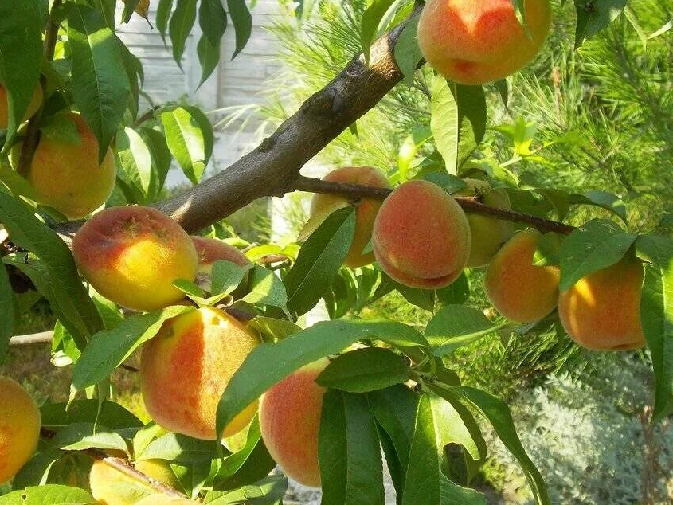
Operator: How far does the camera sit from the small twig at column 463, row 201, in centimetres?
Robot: 86.6
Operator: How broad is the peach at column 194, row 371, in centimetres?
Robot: 6.6
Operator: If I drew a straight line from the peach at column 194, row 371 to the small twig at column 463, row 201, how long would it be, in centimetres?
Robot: 28.0
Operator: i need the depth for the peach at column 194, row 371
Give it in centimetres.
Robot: 66.0
